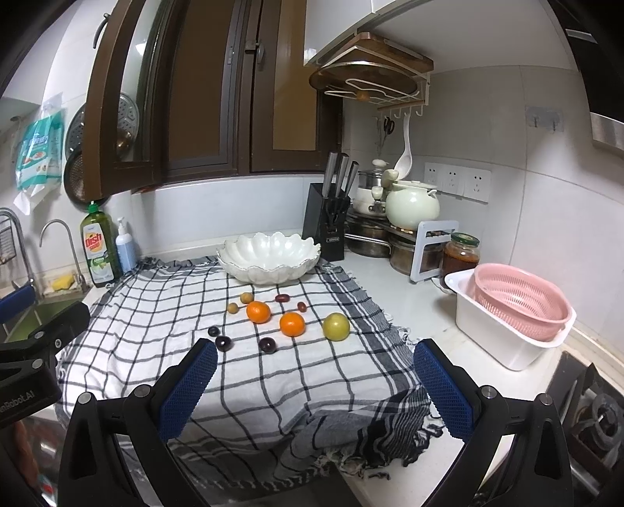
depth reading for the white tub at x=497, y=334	32 cm
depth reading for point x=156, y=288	55 cm
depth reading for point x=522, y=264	45 cm
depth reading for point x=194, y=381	8 cm
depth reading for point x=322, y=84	58 cm
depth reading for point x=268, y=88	67 cm
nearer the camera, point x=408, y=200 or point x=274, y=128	point x=408, y=200
